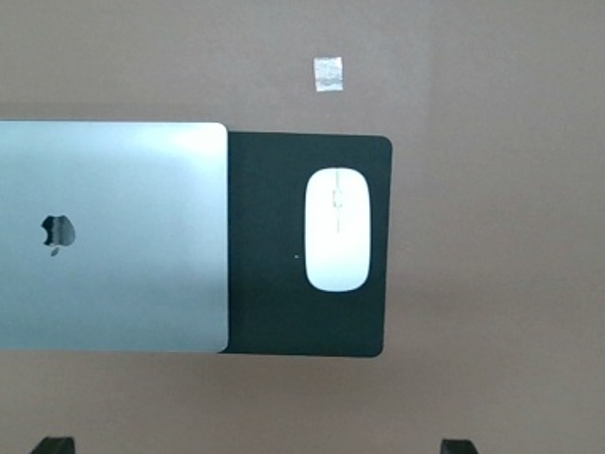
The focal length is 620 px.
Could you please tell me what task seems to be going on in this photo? Possibly arranging computer items on a table
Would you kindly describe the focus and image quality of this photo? Slightly soft and grainy, with muted colours
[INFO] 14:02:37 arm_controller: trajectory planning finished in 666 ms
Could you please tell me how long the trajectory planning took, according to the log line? The trajectory planning took 666 ms.
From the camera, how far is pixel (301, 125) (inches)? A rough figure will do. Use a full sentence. The z-distance from the camera to pixel (301, 125) is 22 inches.
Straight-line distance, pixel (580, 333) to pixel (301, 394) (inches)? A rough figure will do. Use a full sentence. Going straight from pixel (580, 333) to pixel (301, 394) covers 11 inches.
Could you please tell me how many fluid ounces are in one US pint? 16 US fluid ounces
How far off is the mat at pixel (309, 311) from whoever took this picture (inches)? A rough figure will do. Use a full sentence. From the lens, the mat at pixel (309, 311) is about 23 inches away.
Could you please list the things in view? Silver laptop, white mouse, dark mouse pad, small silvery square, two dark gripper tips
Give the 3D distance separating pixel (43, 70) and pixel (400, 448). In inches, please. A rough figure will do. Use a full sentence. A string stretched from pixel (43, 70) to pixel (400, 448) would measure 19 inches.
